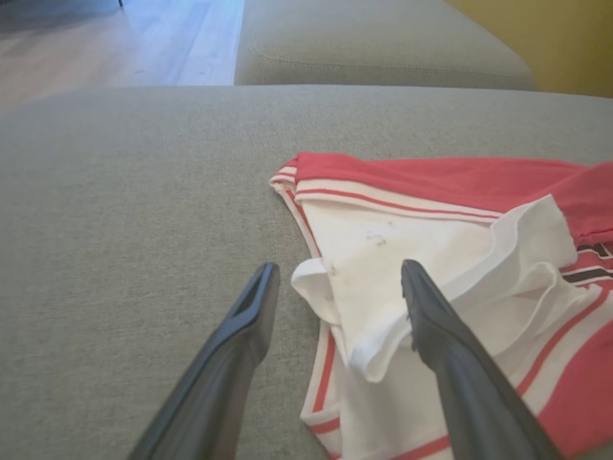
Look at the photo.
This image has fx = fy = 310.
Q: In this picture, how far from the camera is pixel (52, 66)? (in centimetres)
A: 124.9 cm
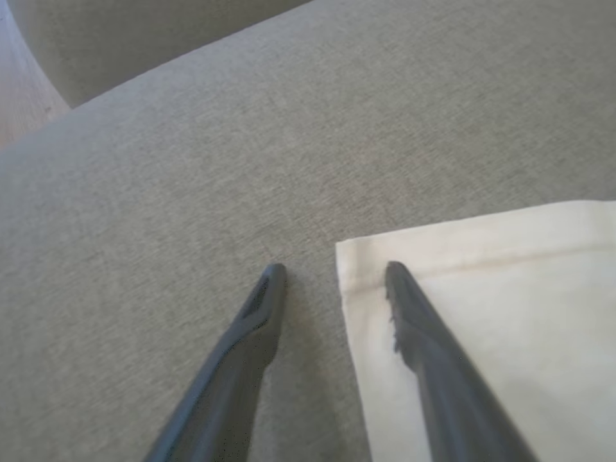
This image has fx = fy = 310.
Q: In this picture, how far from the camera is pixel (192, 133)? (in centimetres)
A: 12.6 cm
